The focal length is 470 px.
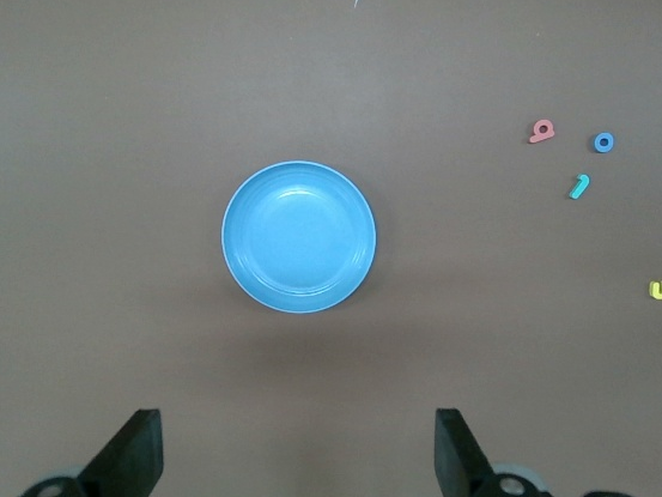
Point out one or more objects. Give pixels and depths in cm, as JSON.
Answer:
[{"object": "blue plate", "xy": [299, 237], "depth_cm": 61.2}]

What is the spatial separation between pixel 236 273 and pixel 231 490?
0.334m

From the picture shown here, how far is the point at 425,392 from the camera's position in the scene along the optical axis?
656mm

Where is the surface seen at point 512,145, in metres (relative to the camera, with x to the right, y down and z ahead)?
(0.236, -0.134, 0.599)

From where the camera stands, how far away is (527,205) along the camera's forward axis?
612mm

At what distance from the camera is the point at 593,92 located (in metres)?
0.588

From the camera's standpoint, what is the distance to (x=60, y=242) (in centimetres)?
62.0

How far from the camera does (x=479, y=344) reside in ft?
2.113

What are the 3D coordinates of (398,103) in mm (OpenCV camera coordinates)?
(86, -185, 590)

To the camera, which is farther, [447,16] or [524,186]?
[524,186]

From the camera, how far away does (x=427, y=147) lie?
60.0 cm

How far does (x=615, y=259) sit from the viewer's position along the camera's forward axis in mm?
625

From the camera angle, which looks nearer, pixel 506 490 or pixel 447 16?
pixel 506 490

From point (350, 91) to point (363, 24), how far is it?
83mm

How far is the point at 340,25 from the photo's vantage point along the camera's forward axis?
57.4 centimetres

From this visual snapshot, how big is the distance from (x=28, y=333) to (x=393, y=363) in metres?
0.511

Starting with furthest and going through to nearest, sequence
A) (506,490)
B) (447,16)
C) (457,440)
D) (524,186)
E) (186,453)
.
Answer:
1. (186,453)
2. (524,186)
3. (447,16)
4. (457,440)
5. (506,490)

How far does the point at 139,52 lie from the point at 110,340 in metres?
0.387
